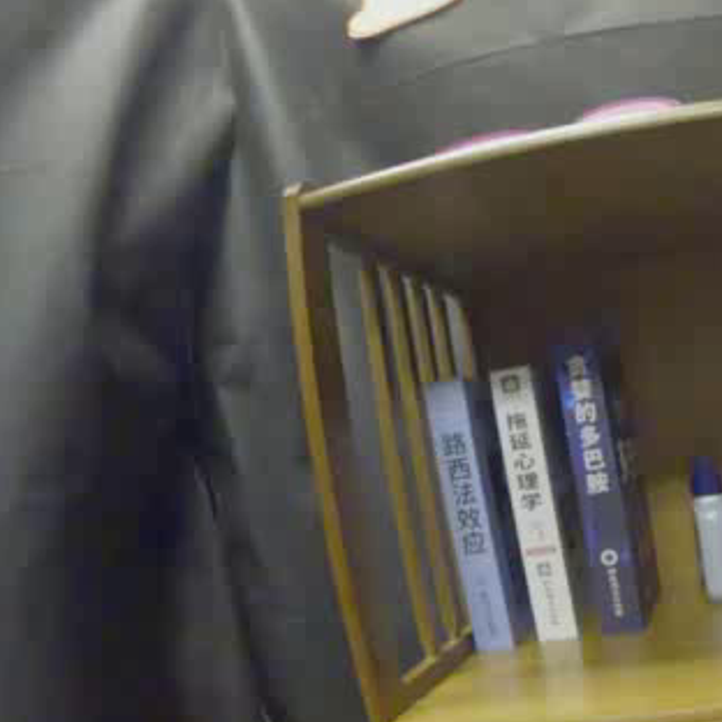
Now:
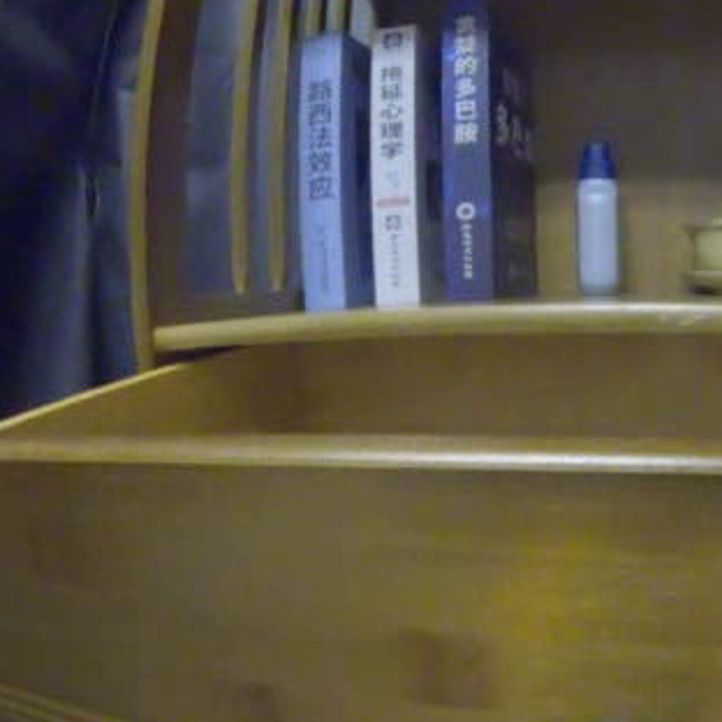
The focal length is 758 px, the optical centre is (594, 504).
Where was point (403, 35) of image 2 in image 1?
[519, 379]
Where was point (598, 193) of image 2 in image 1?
[712, 509]
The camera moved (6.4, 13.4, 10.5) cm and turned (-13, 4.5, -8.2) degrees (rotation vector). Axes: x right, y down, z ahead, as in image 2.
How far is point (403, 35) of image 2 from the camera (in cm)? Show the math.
In image 1: (519, 379)
Lens distortion: too large to triangulate
Estimated depth ~ 44.5 cm
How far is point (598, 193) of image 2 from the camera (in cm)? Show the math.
In image 1: (712, 509)
Lens distortion: too large to triangulate
Estimated depth ~ 54.3 cm
